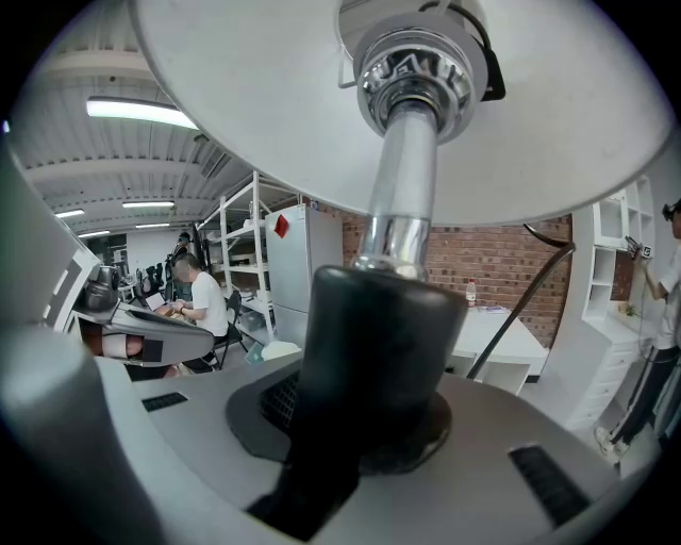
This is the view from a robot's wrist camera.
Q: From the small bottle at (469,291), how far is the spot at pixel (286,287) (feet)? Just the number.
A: 4.6
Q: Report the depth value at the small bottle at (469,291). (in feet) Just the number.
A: 3.0
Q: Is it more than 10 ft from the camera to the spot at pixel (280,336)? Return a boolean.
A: false
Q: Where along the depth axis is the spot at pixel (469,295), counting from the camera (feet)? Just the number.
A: 3.0
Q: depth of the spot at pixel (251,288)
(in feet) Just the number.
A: 6.6
